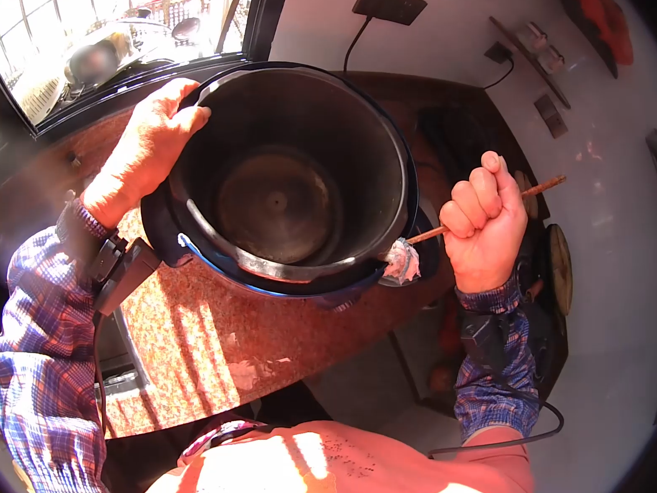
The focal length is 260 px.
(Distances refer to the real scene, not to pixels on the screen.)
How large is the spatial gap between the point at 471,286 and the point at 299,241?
0.767 ft

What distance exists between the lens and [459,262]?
0.729 feet

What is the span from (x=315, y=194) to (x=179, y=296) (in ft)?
0.93

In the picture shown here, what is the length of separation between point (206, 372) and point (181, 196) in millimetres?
325

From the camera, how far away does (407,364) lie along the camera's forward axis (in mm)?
1349

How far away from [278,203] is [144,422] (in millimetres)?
471

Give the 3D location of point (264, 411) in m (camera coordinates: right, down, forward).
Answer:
(-0.172, 0.471, 0.605)

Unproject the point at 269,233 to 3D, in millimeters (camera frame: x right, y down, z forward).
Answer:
(-80, -17, 345)

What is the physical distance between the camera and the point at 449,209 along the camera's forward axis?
214 millimetres

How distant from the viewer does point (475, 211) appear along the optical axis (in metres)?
0.20

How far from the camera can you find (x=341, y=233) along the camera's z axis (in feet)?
1.31

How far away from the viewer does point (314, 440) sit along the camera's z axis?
24.0 centimetres

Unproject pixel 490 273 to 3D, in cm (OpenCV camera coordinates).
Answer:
(14.9, 2.6, 20.2)

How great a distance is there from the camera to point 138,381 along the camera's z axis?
0.32 metres

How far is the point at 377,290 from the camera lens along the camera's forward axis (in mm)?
504

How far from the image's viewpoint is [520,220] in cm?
18.3

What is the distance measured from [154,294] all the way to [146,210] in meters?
0.25
